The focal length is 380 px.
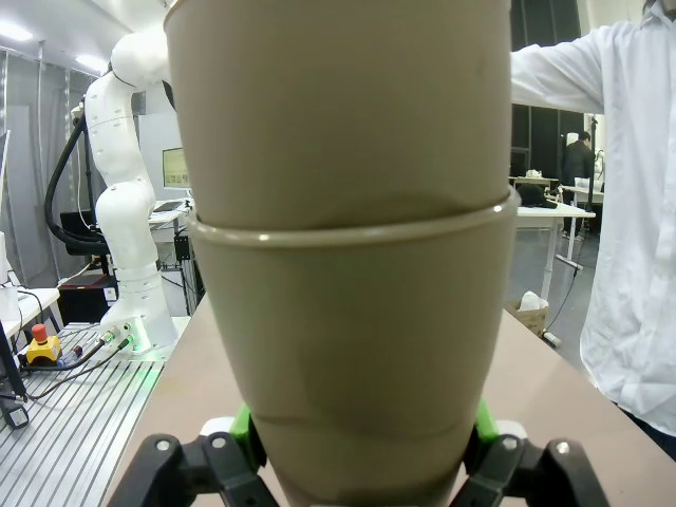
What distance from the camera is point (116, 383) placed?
686mm

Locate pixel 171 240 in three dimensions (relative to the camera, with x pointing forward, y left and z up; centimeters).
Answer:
(240.6, 112.8, 18.4)

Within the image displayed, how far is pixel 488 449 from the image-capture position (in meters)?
0.090

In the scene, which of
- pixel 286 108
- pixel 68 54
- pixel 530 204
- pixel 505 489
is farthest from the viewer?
pixel 68 54

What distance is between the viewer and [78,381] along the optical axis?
674 mm

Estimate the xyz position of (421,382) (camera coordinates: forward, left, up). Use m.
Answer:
(0.069, -0.016, -0.022)

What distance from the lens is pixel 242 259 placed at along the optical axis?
61 mm

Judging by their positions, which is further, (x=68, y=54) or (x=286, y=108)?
(x=68, y=54)

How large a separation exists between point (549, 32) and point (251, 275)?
664.5 cm

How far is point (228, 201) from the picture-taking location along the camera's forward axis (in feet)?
0.197

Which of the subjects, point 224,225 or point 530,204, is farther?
point 530,204

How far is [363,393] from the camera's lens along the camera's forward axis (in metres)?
0.069

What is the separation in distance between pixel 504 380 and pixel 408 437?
1.534ft

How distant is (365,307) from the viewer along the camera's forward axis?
61 mm

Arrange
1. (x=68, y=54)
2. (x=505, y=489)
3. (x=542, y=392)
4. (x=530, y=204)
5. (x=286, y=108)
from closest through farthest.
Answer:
1. (x=286, y=108)
2. (x=505, y=489)
3. (x=542, y=392)
4. (x=530, y=204)
5. (x=68, y=54)

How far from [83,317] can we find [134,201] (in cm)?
180.0

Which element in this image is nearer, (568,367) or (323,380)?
(323,380)

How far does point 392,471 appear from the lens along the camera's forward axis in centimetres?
8.0

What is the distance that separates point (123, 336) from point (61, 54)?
14.321 feet

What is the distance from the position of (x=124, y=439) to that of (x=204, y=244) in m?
0.657

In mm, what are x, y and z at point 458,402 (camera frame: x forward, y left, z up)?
(77, -27, -30)

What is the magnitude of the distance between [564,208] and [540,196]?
0.583 feet

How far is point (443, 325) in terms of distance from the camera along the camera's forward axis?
0.065 meters
